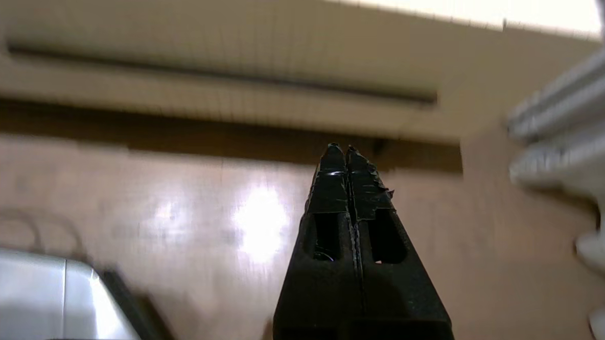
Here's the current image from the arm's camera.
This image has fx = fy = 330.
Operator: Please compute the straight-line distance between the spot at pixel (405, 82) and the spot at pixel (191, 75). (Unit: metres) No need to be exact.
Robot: My estimate is 0.30 metres.
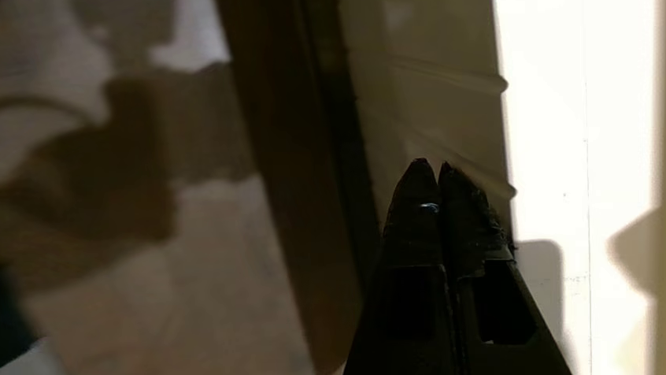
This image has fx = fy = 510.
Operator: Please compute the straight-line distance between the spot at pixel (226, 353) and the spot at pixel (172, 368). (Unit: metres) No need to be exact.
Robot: My estimate is 0.06 metres.
